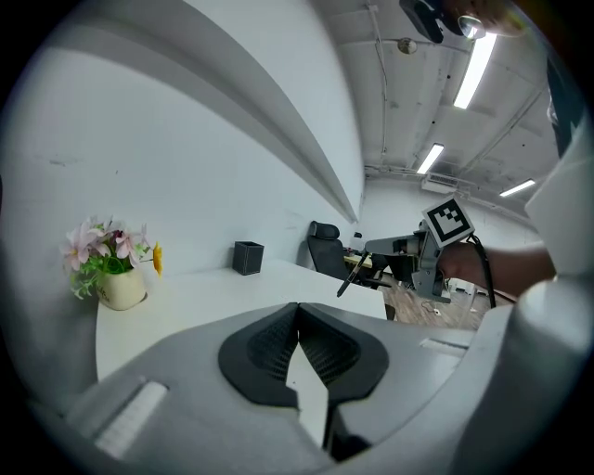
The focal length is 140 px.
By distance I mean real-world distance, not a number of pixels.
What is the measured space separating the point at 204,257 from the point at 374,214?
17.678ft

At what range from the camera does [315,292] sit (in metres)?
0.48

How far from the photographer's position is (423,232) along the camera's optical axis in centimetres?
17.8

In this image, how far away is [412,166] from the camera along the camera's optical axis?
341.9cm

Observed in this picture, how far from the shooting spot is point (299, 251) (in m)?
1.17

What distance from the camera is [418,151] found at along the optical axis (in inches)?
105.04

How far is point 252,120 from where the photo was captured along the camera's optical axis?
0.48 metres

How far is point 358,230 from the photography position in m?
4.92

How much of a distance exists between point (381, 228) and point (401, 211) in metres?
0.97

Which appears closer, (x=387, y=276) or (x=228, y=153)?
(x=228, y=153)

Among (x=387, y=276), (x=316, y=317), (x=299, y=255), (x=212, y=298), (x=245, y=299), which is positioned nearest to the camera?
(x=316, y=317)

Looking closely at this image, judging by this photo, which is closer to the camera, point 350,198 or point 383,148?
point 350,198

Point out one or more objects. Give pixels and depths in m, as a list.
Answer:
- pen holder [248, 257]: 0.509 m

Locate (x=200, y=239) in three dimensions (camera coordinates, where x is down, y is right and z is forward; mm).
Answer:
(16, -331, 426)

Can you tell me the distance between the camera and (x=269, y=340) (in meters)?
0.07

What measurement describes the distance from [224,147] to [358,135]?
289.0cm

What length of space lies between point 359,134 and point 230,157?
312.8 cm

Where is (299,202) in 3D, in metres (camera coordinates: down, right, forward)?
(-0.236, 0.014, 0.995)
